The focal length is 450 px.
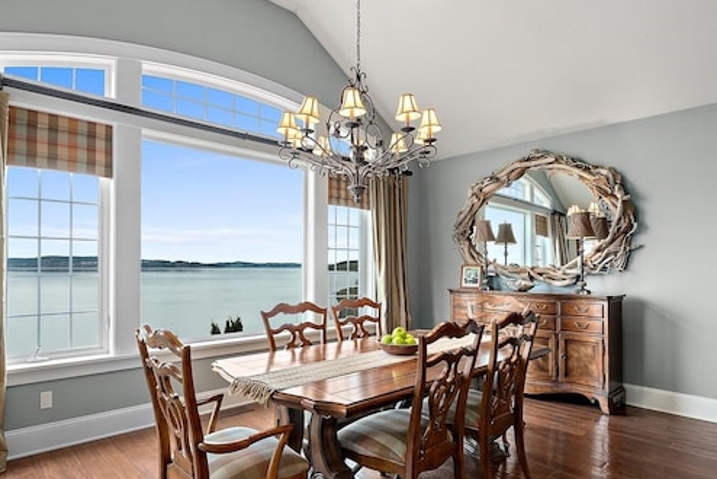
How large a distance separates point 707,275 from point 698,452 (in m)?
1.54

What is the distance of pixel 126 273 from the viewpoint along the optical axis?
3.53 metres

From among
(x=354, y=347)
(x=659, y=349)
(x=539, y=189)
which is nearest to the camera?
(x=354, y=347)

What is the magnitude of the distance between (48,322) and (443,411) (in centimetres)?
292

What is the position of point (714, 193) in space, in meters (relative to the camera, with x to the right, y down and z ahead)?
(3.00, -0.38, 4.03)

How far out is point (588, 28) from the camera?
12.8 ft

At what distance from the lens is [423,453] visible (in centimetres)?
204

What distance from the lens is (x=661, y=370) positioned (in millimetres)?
4188

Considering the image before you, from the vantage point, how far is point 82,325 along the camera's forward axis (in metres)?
3.38

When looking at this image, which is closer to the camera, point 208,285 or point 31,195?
point 31,195

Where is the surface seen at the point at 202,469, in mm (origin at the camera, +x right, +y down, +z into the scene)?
(-592, 870, 1652)

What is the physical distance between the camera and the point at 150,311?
378 centimetres

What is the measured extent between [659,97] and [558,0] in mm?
1295

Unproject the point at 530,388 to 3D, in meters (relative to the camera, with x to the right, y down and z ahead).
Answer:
(1.64, 1.43, 4.39)

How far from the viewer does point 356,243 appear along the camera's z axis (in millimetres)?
5521

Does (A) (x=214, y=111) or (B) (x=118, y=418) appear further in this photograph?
(A) (x=214, y=111)

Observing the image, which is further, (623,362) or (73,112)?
(623,362)

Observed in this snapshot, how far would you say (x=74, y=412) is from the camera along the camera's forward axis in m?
3.16

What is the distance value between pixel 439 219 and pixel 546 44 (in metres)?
2.32

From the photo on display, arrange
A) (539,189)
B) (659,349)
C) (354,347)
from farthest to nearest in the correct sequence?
1. (539,189)
2. (659,349)
3. (354,347)

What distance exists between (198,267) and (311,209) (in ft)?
4.43

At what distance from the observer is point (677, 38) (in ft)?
12.3

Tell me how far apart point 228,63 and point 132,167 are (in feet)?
4.56
